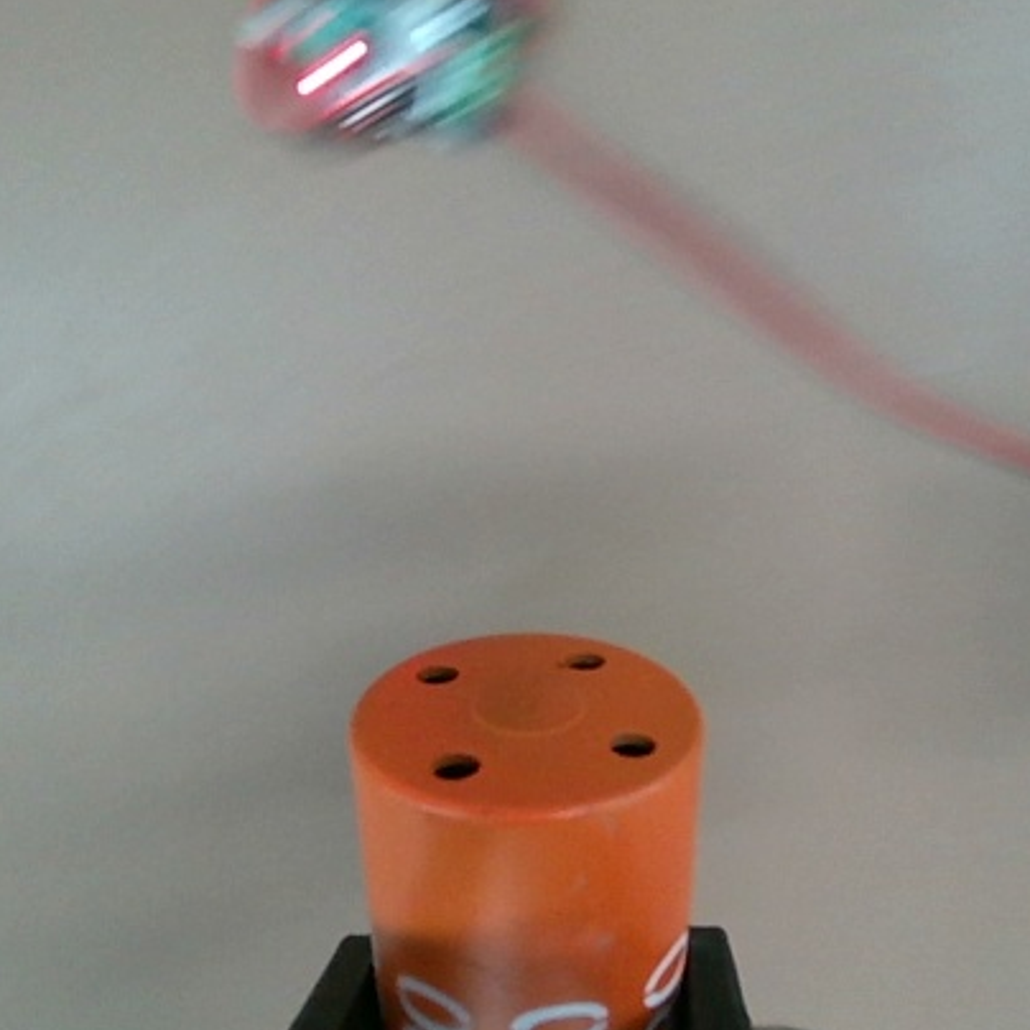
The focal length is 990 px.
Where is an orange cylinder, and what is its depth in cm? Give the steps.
Pixel: (523, 763)
Endpoints: (373, 922), (687, 922)
Apparent size = 687 - 373 = 314 px
Real size ≈ 3.9 cm
Depth = focal length * real size / apparent size = 990 * 3.9 / 314 = 12.3 cm
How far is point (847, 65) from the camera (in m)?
0.25
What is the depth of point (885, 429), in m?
0.28
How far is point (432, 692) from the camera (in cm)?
12.8
